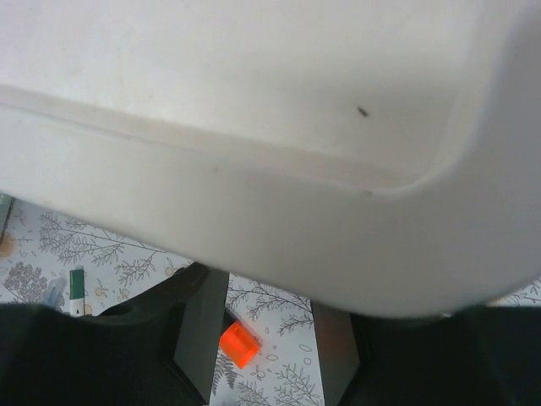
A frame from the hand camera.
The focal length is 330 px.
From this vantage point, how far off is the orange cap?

~28.8 centimeters.

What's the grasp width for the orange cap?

~3.1 centimeters.

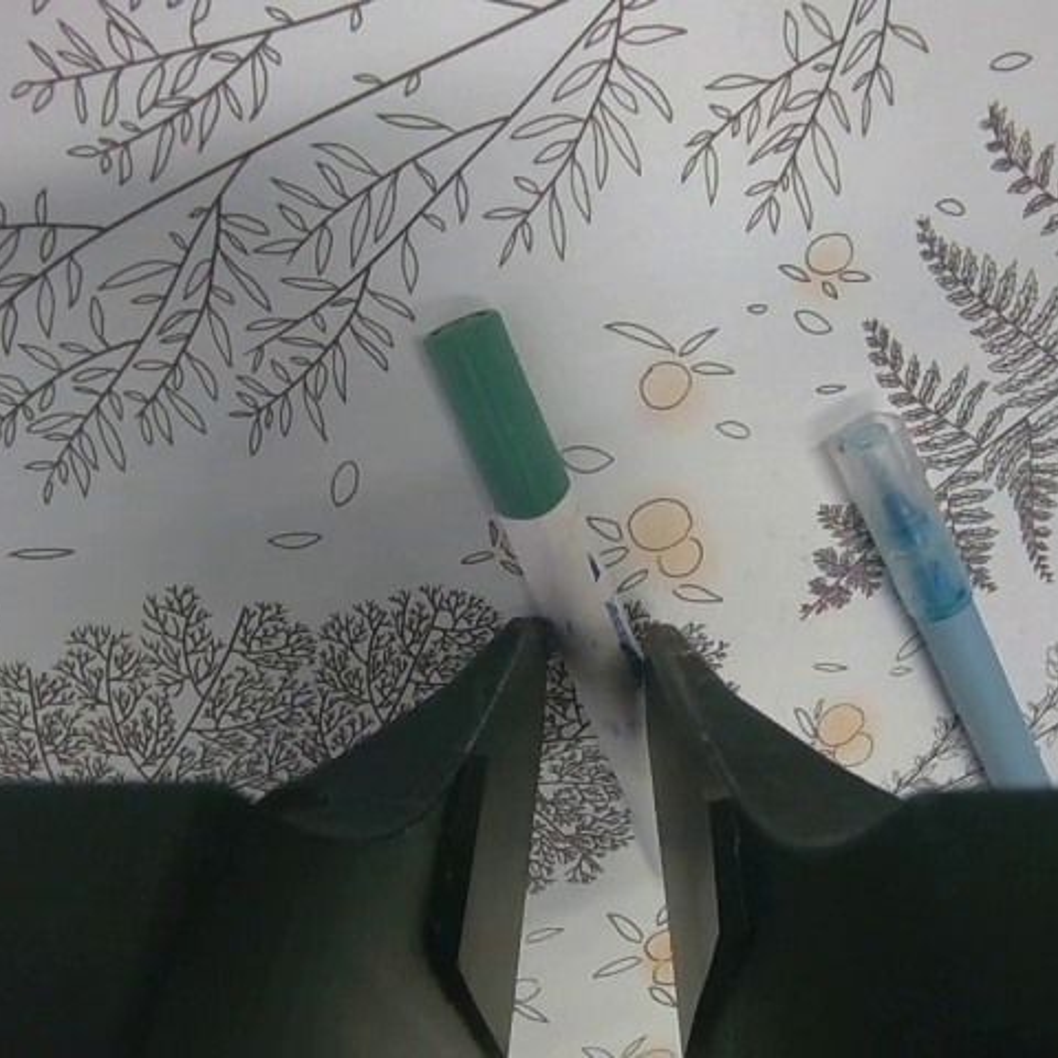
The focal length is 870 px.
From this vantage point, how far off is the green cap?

~12.8 centimeters.

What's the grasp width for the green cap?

~1.2 centimeters.

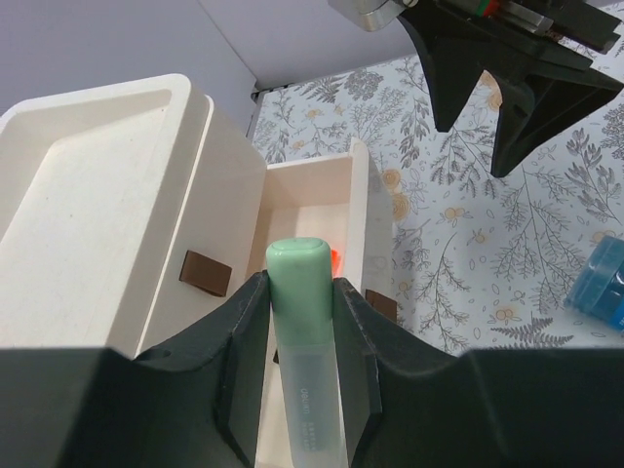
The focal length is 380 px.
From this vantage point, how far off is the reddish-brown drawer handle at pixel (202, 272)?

~24.6 centimeters.

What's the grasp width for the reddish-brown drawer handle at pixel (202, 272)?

~2.0 centimeters.

